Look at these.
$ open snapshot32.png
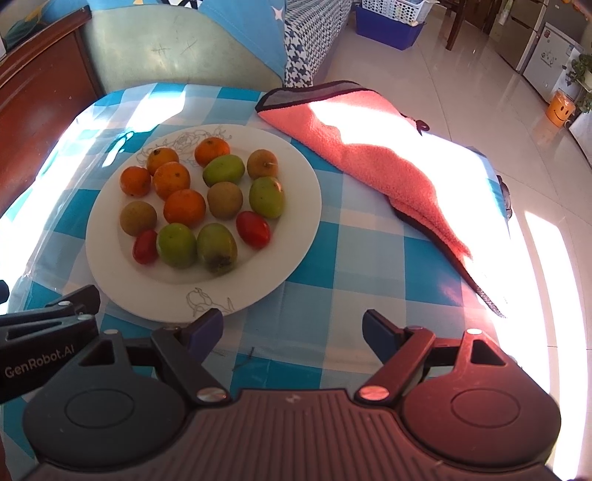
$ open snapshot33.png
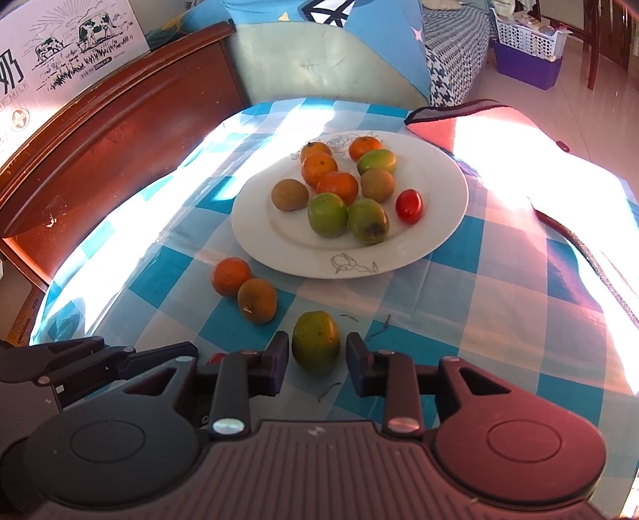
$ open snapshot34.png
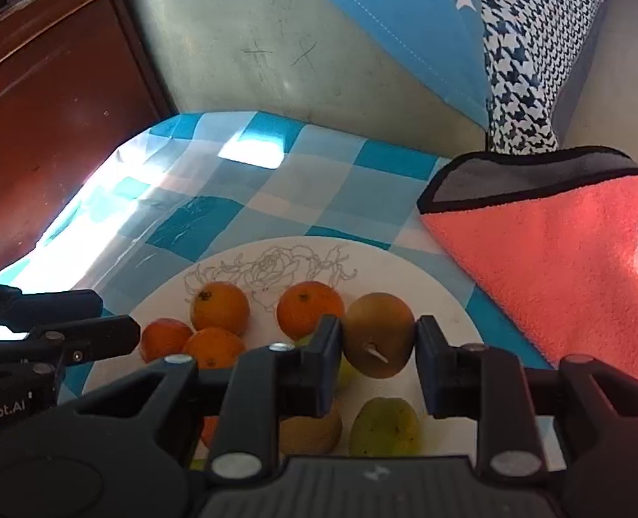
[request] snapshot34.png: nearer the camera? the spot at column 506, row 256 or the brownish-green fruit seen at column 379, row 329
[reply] the brownish-green fruit seen at column 379, row 329
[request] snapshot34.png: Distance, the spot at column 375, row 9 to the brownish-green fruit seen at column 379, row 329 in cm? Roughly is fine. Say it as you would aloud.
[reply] twenty-one centimetres
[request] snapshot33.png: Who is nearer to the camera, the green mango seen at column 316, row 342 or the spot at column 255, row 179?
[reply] the green mango seen at column 316, row 342
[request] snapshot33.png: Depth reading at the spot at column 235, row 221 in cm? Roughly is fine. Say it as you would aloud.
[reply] twenty-five centimetres
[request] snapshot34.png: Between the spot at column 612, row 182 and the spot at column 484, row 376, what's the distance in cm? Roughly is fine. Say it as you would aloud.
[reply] eighteen centimetres
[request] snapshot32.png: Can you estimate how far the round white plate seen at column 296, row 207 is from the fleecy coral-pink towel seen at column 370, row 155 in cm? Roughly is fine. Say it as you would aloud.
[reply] nine centimetres
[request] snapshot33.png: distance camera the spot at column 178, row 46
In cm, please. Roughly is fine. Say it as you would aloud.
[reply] thirty centimetres
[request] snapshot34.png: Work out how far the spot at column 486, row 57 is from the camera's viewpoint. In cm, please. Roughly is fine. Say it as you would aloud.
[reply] thirty-two centimetres
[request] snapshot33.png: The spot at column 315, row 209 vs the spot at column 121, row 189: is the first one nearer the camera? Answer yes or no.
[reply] yes
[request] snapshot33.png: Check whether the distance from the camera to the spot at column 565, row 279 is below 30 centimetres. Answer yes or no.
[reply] yes
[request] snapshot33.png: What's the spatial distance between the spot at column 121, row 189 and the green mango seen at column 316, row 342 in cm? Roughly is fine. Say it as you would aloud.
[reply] thirty-six centimetres
